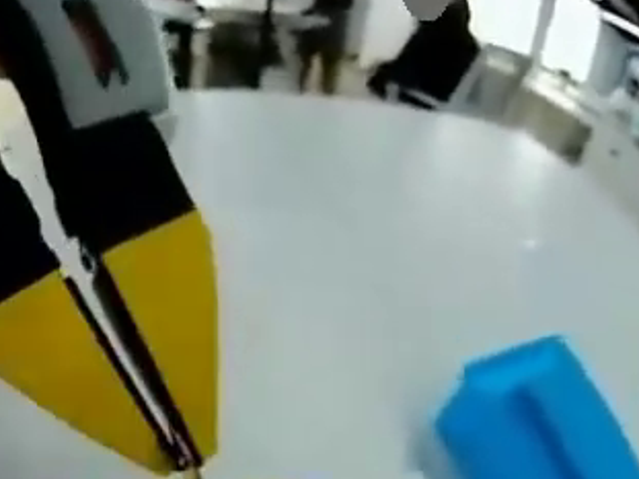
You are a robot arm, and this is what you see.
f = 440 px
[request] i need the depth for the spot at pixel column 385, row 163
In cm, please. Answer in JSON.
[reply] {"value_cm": 60.4}
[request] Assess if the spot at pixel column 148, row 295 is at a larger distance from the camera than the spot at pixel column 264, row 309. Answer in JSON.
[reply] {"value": false}
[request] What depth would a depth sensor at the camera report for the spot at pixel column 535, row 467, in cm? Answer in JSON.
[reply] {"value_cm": 26.3}
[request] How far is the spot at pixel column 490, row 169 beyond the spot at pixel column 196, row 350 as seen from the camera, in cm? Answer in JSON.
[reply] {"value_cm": 64.7}
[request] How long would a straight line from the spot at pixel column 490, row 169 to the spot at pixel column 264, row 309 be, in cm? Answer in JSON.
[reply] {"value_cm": 56.4}
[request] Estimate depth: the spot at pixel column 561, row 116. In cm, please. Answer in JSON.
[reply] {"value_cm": 323.3}
